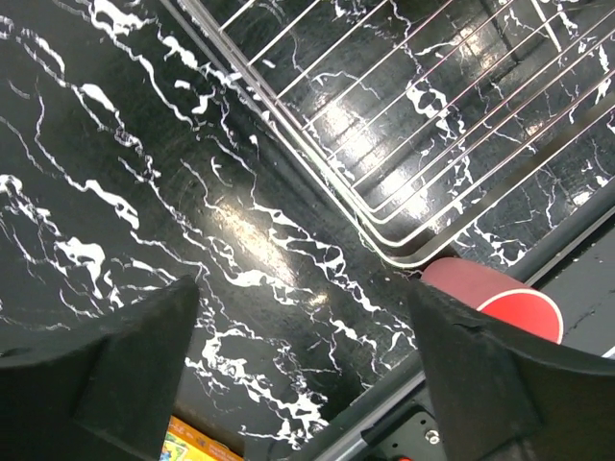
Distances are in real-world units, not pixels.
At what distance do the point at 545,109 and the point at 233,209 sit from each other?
0.288 metres

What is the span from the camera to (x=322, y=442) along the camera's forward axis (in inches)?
15.86

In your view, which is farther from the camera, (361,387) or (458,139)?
(361,387)

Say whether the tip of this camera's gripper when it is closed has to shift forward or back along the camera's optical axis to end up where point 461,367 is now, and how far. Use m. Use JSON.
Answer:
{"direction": "back", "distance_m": 0.052}

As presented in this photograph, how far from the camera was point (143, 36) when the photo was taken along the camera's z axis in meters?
0.277

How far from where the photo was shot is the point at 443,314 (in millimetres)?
110

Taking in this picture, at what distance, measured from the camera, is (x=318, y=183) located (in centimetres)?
32.2

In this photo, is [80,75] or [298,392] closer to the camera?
[80,75]

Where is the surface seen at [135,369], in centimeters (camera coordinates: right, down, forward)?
(-4.3, 3.4, 9.3)

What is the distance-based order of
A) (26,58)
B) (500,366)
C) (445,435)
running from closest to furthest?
1. (500,366)
2. (445,435)
3. (26,58)

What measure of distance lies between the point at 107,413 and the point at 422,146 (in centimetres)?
30.4

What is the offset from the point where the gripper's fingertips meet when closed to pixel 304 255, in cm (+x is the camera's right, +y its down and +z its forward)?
(-0.2, 0.1, 18.9)

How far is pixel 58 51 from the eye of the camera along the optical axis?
273 mm

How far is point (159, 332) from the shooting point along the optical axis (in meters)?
0.107

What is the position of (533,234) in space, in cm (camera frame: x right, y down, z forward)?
(21.8, 0.1, 36.0)

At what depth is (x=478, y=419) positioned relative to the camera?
88mm

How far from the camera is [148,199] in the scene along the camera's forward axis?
309 millimetres

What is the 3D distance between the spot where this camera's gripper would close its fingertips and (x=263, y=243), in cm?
18.6

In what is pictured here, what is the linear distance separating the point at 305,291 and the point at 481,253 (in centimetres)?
17.4

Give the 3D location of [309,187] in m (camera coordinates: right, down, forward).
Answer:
(0.001, -0.040, 0.322)

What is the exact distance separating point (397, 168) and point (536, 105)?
135mm

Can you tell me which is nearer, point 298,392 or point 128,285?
point 128,285

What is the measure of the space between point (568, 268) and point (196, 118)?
0.380 m

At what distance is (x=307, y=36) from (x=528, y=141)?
21.4 centimetres

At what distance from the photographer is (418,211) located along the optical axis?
340mm

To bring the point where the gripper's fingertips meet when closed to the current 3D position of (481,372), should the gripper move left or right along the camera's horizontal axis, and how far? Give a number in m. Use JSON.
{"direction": "right", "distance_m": 0.042}

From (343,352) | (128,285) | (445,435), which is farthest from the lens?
(343,352)
